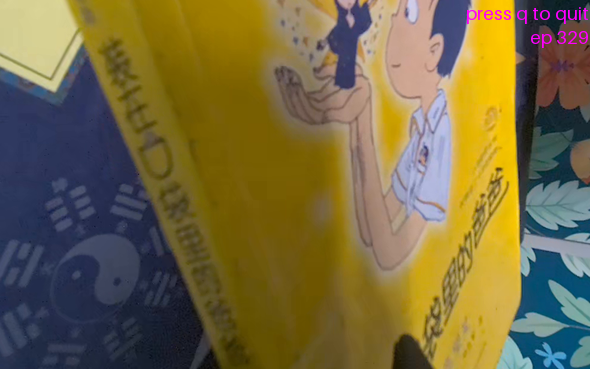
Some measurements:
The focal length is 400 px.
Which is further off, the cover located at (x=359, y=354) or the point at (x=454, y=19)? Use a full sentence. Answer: Looking at the cover located at (x=359, y=354) and the point at (x=454, y=19), the one further back is the point at (x=454, y=19).
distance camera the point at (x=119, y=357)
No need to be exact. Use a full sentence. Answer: The z-distance from the camera to the point at (x=119, y=357) is 5 inches.
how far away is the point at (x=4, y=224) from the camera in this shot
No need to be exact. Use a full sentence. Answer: In camera coordinates, the point at (x=4, y=224) has a depth of 4 inches.
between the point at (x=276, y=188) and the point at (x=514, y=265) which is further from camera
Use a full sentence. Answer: Of the two, the point at (x=276, y=188) and the point at (x=514, y=265), the farther is the point at (x=514, y=265).
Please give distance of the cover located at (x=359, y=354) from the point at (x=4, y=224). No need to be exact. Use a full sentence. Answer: From the cover located at (x=359, y=354) to the point at (x=4, y=224) it is 4 inches.
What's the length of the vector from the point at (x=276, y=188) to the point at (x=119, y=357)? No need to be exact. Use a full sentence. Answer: The distance of the point at (x=276, y=188) from the point at (x=119, y=357) is about 4 inches.
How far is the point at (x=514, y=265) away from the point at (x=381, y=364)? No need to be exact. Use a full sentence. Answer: The 3D distance between the point at (x=514, y=265) and the point at (x=381, y=364) comes to 5 inches.
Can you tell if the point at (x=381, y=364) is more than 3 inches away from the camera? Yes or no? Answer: yes
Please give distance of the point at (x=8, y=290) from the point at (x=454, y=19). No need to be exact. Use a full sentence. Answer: distance from the point at (x=8, y=290) to the point at (x=454, y=19) is roughly 6 inches
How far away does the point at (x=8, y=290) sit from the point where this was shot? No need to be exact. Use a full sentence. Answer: In camera coordinates, the point at (x=8, y=290) has a depth of 4 inches.
